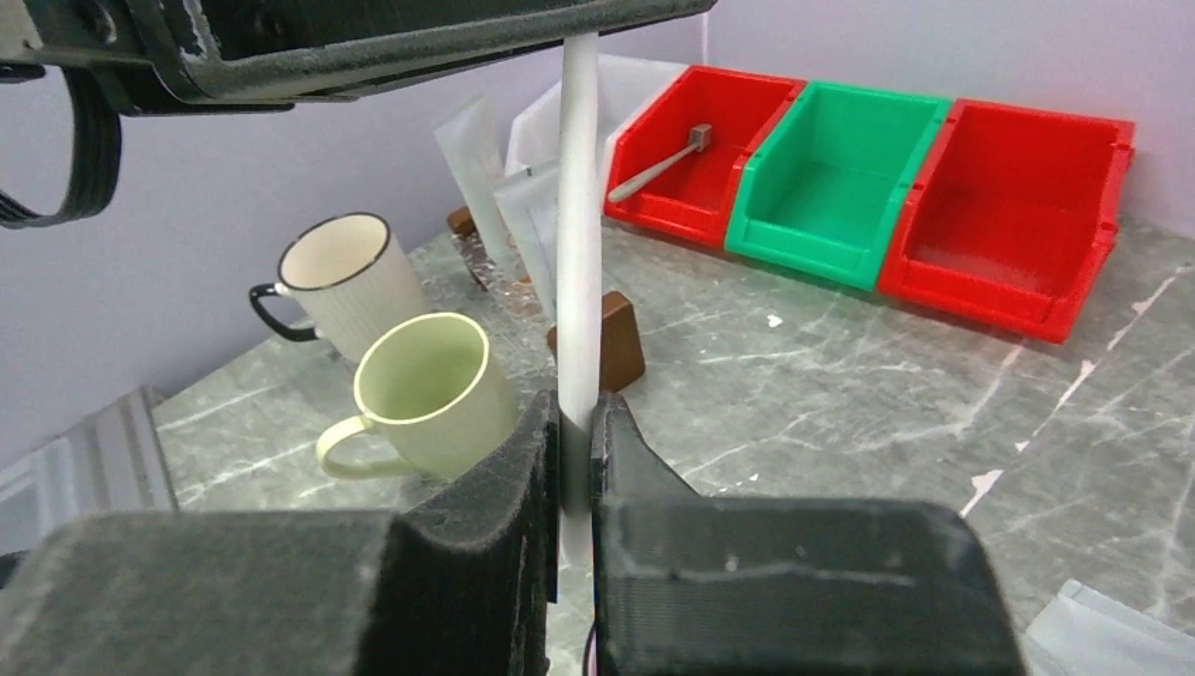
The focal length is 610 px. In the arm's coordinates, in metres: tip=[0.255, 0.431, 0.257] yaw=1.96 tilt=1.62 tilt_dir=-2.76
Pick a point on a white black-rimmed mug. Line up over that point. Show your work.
White black-rimmed mug: at (345, 289)
Where the gripper would land: (584, 411)
Error right in the image ≈ -0.209 m
Error up in the image ≈ 0.235 m
Image right, in the arm's axes = (cos(yaw), sin(yaw)) = (cos(1.96), sin(1.96)) = (-0.379, 0.925)
Image up, in the arm's axes = (-sin(yaw), cos(yaw)) = (-0.925, -0.379)
Move = error right × image right + error up × image up = -0.209 × (-0.379, 0.925) + 0.235 × (-0.925, -0.379) = (-0.138, -0.282) m
Goal = tip + move = (0.255, 0.431) + (-0.138, -0.282) = (0.117, 0.149) m
Length of the move = √((-0.138)² + (-0.282)²) = 0.314 m
Lined up to begin with (within 0.02 m)? 0.314 ≥ 0.02, so no
